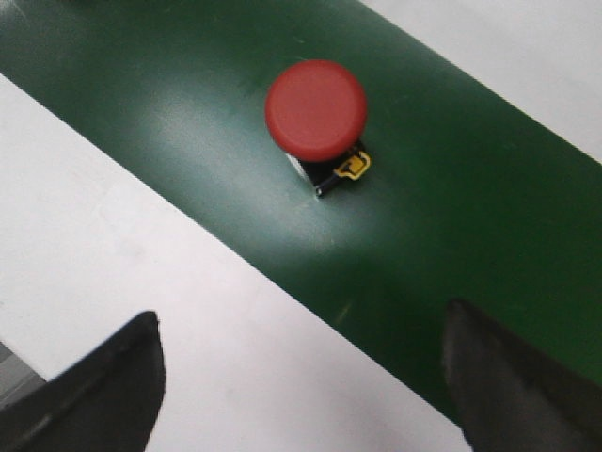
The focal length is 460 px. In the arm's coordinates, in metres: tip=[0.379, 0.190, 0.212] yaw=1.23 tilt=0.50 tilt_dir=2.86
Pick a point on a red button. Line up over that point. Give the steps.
Red button: pixel (316, 108)
Where the gripper would land: (316, 311)
Gap right in the image ~ 0.003 m
Gap up in the image ~ 0.073 m
Image right, in the arm's axes = (cos(yaw), sin(yaw)) = (cos(1.23), sin(1.23)) = (0.334, 0.942)
Image up, in the arm's axes = (-sin(yaw), cos(yaw)) = (-0.942, 0.334)
Move = gap right * image right + gap up * image up = 0.003 * (0.334, 0.942) + 0.073 * (-0.942, 0.334) = (-0.068, 0.027) m
Goal = tip + move = (0.379, 0.190) + (-0.068, 0.027) = (0.311, 0.217) m
Distance to move = sqrt((-0.068)**2 + 0.027**2) = 0.073 m
Lined up already (within 0.02 m)? 0.073 >= 0.02, so no
